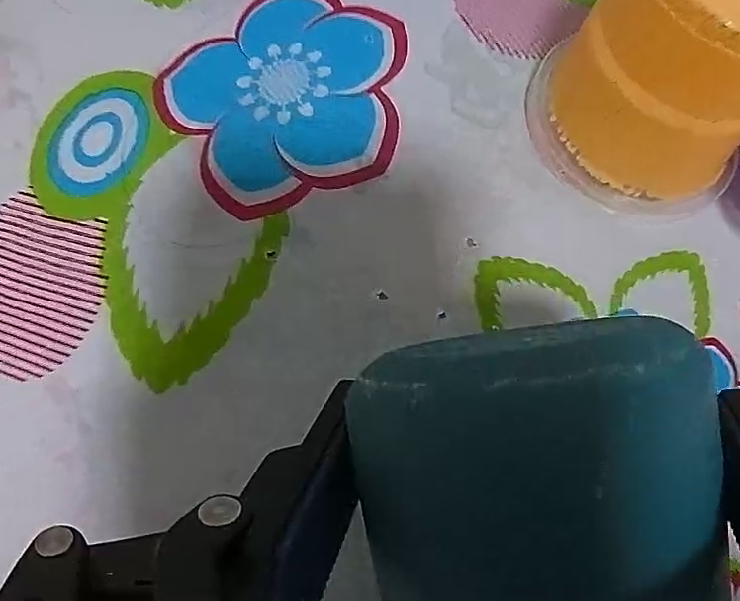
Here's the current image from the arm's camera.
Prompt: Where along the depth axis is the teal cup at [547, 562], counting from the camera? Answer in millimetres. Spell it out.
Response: seventy-eight millimetres

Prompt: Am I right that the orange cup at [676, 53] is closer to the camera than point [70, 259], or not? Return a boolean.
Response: true

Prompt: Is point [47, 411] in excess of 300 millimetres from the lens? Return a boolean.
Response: false

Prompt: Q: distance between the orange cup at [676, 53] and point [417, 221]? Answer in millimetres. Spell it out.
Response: eighty-seven millimetres

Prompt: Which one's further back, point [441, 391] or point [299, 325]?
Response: point [299, 325]

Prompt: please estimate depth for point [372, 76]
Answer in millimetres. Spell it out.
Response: one hundred ninety-six millimetres

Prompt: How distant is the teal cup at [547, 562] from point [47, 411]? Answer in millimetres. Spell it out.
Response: one hundred forty-three millimetres

